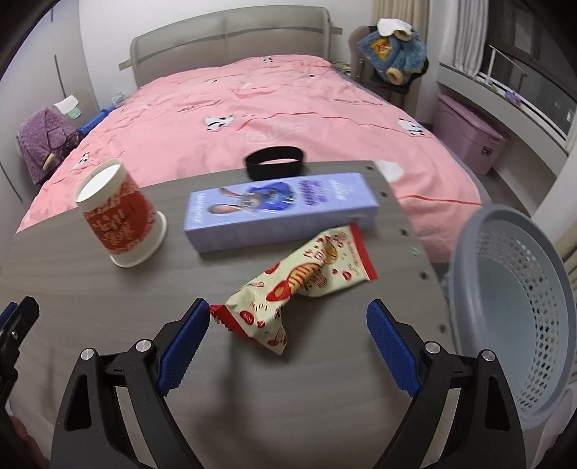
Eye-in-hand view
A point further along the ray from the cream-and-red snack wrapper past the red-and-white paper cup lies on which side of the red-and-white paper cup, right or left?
left
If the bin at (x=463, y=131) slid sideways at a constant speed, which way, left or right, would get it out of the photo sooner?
right
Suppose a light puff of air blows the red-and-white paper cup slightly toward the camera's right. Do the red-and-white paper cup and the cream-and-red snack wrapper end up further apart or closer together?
closer together
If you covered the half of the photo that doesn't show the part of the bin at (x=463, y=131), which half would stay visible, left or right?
right
